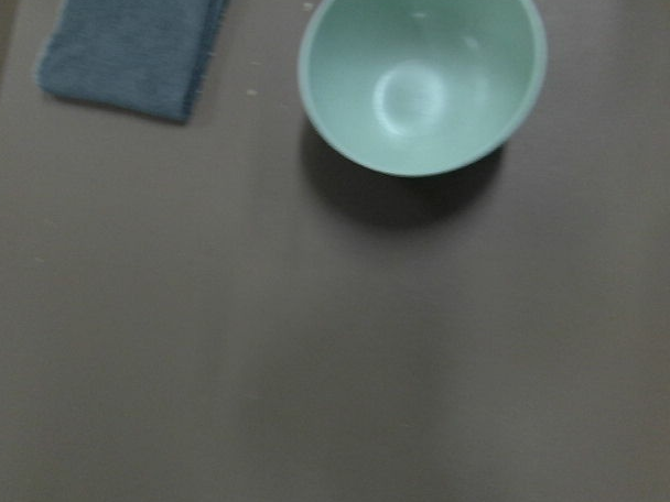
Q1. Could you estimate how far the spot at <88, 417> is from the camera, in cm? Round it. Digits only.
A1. 35

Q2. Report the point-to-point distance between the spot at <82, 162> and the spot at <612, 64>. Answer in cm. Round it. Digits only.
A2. 37

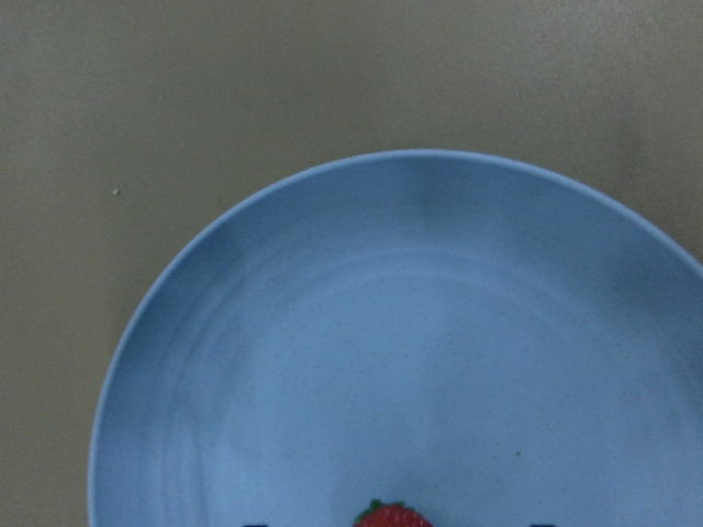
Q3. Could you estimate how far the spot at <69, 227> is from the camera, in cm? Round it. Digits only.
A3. 22

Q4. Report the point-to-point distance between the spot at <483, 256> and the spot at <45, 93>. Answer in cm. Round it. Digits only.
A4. 20

